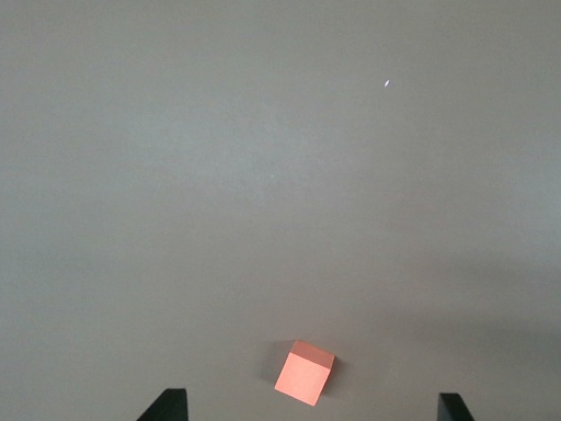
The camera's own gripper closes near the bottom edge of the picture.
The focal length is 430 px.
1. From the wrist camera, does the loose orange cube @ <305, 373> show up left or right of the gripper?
left
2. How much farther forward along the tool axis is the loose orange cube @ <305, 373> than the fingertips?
0.415 meters
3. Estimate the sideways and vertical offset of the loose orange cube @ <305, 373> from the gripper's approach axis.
left by 0.039 meters / down by 0.140 meters
